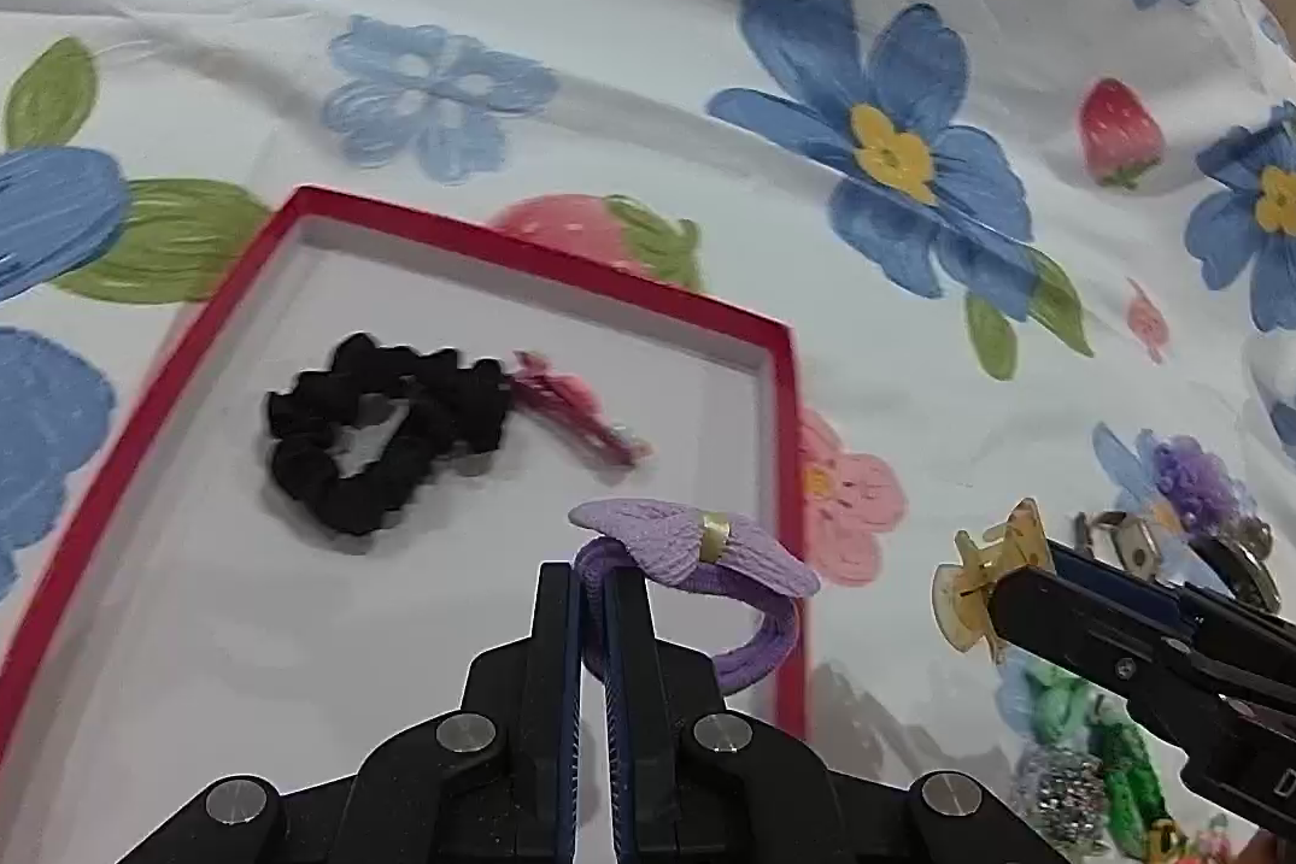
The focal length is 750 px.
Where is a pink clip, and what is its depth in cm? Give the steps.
Pixel: (557, 397)
Endpoints: (516, 370), (648, 456)
Apparent size = sqrt((648 - 516)^2 + (456 - 370)^2) = 158 px
Physical size: about 5.6 cm
Distance = focal length * physical size / apparent size = 750 * 5.6 / 158 = 26.6 cm
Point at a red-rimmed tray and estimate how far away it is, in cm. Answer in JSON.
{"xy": [188, 626], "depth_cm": 18.3}
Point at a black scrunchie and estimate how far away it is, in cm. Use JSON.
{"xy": [456, 407], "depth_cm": 23.8}
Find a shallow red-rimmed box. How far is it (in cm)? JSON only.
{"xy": [523, 266], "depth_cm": 29.6}
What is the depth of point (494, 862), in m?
0.063
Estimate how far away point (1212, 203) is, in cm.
53.0
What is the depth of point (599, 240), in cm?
32.7
